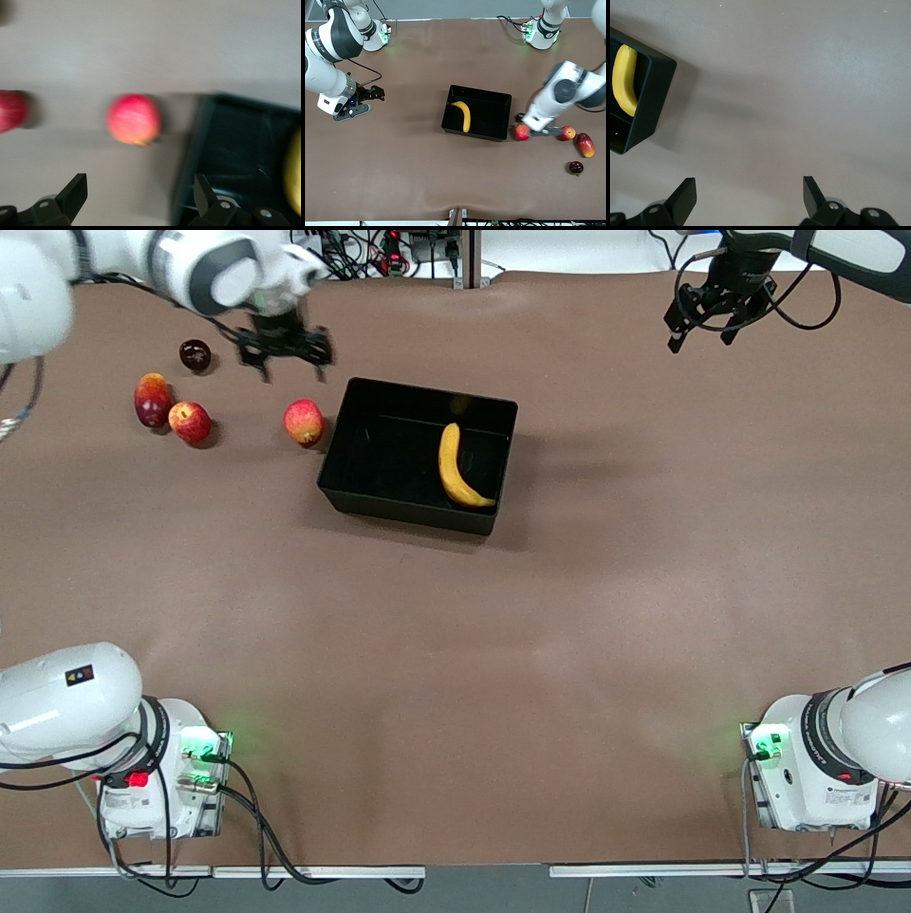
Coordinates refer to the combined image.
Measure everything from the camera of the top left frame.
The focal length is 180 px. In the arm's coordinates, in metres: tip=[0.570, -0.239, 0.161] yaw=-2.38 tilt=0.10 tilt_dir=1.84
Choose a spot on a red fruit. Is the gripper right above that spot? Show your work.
Red fruit: pixel (133, 119)
Where the gripper would land: (148, 142)
Offset right in the image ≈ -0.018 m
Offset up in the image ≈ 0.041 m
Image right, in the arm's axes = (cos(yaw), sin(yaw)) = (cos(-2.38), sin(-2.38)) = (-0.724, -0.690)
Image up, in the arm's axes = (-sin(yaw), cos(yaw)) = (0.690, -0.724)
Move = offset right · image right + offset up · image up = -0.018 · (-0.724, -0.690) + 0.041 · (0.690, -0.724) = (0.041, -0.017) m
Goal = tip + move = (0.570, -0.239) + (0.041, -0.017) = (0.611, -0.256) m
Length of the move = √(0.041² + (-0.017)²) = 0.044 m
Lined up (within 0.02 m)? 0.044 ≥ 0.02, so no
